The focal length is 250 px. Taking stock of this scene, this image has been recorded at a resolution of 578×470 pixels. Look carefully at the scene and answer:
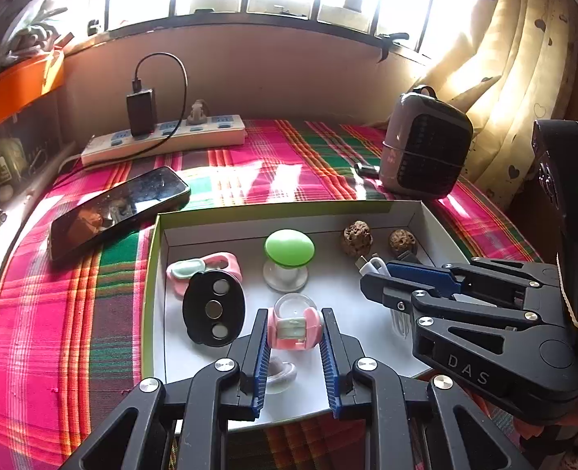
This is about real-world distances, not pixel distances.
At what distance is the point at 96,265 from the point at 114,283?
31mm

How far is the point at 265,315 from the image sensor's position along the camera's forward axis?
11.0cm

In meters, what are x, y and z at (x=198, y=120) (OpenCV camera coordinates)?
(-0.136, -0.174, 0.333)

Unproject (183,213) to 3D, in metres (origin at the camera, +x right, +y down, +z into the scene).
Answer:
(-0.078, -0.016, 0.174)

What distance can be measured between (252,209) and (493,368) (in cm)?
17.8

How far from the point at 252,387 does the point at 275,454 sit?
7.5cm

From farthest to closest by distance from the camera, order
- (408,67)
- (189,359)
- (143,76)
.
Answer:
1. (408,67)
2. (143,76)
3. (189,359)

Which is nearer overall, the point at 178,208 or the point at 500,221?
the point at 178,208

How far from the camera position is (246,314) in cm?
15.9

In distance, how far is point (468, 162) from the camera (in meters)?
0.602

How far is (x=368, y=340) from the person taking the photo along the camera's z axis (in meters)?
0.154

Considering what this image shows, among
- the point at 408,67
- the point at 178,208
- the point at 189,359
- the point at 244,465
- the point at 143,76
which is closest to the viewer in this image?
the point at 244,465

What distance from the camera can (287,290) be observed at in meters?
0.175

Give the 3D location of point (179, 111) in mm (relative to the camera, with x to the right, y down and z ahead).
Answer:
(-215, -247, 423)

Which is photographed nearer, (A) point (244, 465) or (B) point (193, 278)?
(A) point (244, 465)

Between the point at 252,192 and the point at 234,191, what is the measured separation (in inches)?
0.73

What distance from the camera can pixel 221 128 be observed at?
1.077ft

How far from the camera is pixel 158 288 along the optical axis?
5.74 inches

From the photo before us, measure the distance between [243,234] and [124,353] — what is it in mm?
130

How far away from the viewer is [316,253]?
0.675 feet

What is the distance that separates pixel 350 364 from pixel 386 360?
8.9 cm

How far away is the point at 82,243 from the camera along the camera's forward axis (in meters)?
0.168

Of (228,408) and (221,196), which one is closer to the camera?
(228,408)
